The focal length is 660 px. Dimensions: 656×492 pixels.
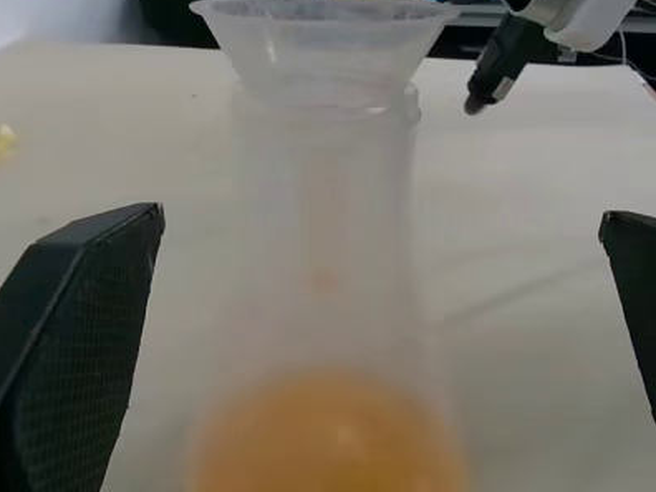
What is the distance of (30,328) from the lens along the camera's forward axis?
63 millimetres

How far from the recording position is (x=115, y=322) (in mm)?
81

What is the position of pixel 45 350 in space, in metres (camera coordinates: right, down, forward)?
(-0.027, 0.010, 0.063)

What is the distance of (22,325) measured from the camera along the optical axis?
6.4 cm

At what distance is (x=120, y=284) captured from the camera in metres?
0.082

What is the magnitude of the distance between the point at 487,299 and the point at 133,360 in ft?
0.797

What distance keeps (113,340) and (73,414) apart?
0.012 metres

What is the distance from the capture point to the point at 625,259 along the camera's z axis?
97mm

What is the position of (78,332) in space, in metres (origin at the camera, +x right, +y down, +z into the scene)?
(-0.026, 0.009, 0.070)

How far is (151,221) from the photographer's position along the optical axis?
0.307 feet

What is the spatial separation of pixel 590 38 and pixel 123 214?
0.437 feet

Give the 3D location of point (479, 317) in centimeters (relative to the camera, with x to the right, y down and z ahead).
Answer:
(6.8, 3.2, 29.5)

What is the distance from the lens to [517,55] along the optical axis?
0.198 m

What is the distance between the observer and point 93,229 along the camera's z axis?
0.081 m

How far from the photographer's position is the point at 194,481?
8.12 inches

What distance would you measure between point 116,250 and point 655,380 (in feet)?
0.235
